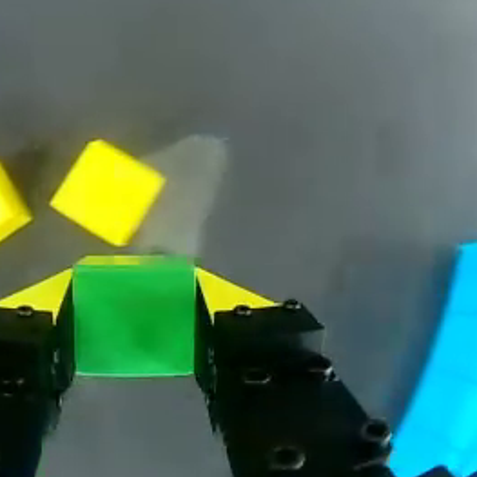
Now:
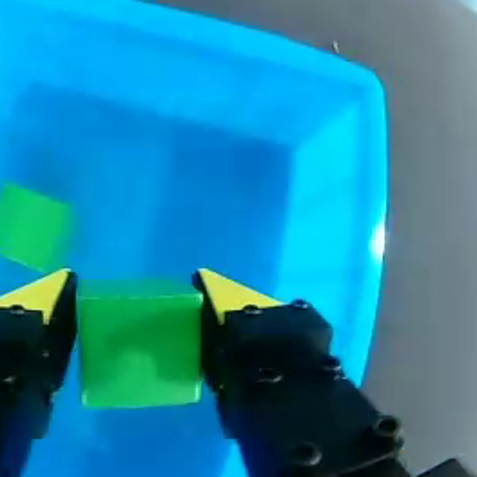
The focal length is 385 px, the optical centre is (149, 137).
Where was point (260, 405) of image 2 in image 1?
on the gripper
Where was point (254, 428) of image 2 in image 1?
on the gripper
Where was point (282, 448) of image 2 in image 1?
on the gripper
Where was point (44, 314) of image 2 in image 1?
on the gripper
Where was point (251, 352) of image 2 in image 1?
on the gripper
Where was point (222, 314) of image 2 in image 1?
on the gripper
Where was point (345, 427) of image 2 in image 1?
on the gripper
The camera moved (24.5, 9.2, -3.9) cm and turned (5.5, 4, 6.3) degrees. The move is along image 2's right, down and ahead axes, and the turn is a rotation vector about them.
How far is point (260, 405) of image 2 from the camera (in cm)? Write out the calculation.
In image 1: it moves with the camera, so can't triangulate
Depth: about 6.0 cm
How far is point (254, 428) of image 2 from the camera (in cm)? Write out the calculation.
In image 1: it moves with the camera, so can't triangulate
Depth: about 5.5 cm
